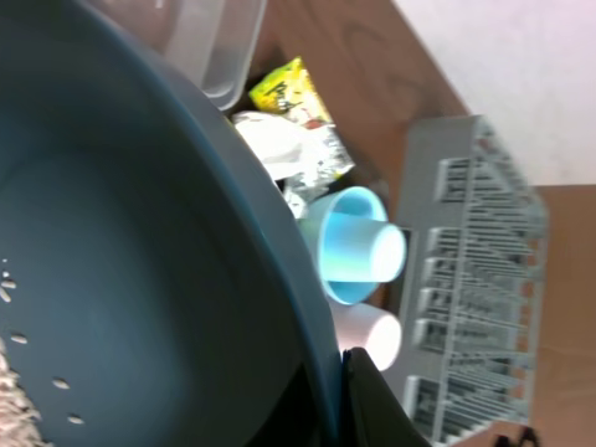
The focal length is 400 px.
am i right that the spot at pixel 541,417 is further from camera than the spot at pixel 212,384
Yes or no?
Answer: Yes.
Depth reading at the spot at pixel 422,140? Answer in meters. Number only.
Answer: 0.561
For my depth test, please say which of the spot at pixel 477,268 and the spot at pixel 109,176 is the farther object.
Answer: spot at pixel 477,268
